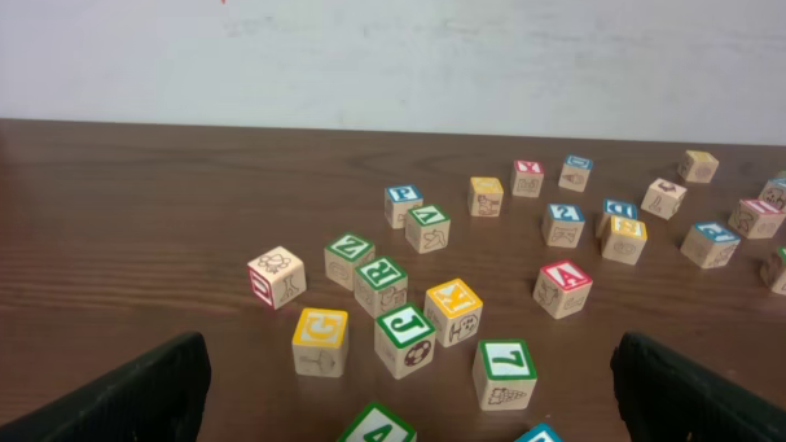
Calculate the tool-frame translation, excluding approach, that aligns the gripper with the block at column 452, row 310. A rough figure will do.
right 1 inch, then down 5 inches
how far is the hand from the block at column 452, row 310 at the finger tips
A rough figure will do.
8 inches
